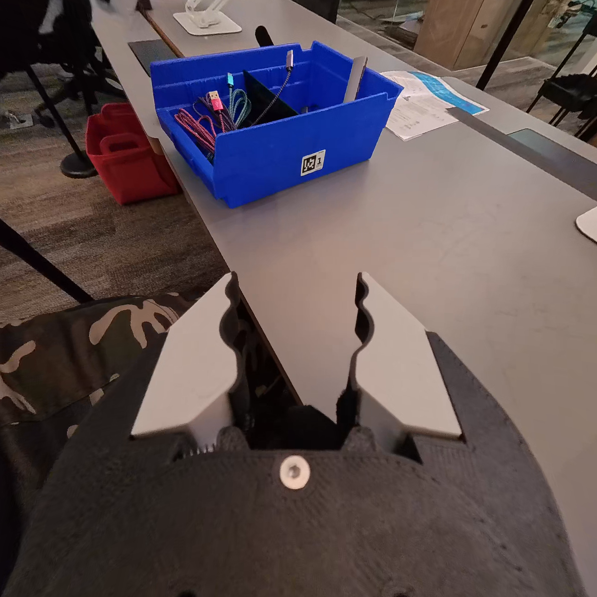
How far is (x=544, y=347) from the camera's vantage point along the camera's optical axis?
26.9 cm

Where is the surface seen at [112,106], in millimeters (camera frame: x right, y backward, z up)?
(-940, -1270, 964)

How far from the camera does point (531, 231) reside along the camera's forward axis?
0.365 meters

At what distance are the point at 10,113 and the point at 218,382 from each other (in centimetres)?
280.5

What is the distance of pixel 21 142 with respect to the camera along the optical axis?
1547mm

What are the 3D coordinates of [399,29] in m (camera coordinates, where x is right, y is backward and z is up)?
(1.155, -2.886, 3.073)

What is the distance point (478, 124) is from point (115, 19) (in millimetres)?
1112

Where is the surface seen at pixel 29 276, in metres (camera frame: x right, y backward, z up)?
(-1.140, -1.067, 0.093)

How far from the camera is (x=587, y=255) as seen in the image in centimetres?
34.6

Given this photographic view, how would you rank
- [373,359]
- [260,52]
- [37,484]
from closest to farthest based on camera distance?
[373,359] → [37,484] → [260,52]

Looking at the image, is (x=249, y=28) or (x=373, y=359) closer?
(x=373, y=359)

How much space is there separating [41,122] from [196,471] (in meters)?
2.562

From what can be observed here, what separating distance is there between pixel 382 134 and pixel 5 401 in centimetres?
62.6

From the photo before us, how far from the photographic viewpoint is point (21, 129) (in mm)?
1619

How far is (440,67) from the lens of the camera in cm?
262.1

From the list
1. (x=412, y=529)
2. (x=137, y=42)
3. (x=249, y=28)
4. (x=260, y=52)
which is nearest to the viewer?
(x=412, y=529)

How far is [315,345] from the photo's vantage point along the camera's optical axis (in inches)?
10.04

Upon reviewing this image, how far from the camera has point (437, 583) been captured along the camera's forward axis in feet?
0.123

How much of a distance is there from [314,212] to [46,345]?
13.23 inches

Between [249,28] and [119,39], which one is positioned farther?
[249,28]

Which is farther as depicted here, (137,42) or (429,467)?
(137,42)

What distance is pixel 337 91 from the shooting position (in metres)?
0.435

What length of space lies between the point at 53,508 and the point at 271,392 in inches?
8.85
